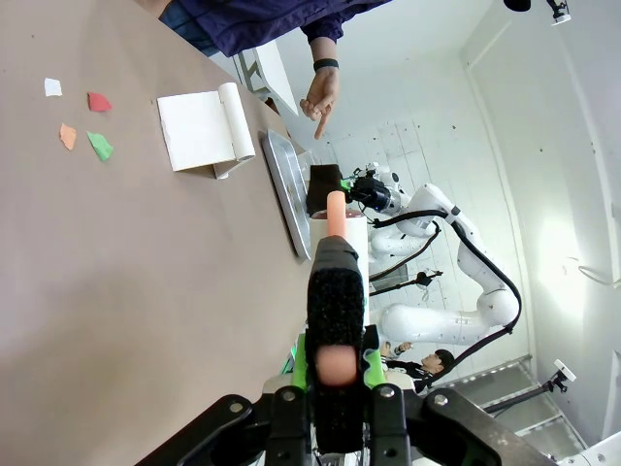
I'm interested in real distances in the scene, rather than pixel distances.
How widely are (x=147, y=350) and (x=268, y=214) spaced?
522 millimetres

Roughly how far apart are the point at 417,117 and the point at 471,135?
71.6cm

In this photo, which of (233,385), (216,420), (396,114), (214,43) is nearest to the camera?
(216,420)

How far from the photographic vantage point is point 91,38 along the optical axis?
1.000 ft

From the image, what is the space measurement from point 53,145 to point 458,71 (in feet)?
15.38

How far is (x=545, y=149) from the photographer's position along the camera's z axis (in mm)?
2962

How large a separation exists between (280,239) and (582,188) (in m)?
3.25

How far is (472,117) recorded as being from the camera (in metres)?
3.87

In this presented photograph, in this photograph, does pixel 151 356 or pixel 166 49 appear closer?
pixel 151 356

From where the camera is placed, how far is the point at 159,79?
0.45 m

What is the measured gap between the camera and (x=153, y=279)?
350 mm

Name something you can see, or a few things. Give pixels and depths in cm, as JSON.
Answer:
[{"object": "pink lint roller", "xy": [335, 282], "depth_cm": 10.5}]

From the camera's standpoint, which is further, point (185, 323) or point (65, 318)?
point (185, 323)

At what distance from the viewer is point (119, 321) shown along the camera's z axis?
28.6 cm

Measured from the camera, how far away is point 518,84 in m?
3.02

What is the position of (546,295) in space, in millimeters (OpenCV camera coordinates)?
(2941, 664, 3510)

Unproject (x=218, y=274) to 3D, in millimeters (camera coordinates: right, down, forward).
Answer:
(-121, 48, 494)

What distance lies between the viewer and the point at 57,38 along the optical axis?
251 millimetres
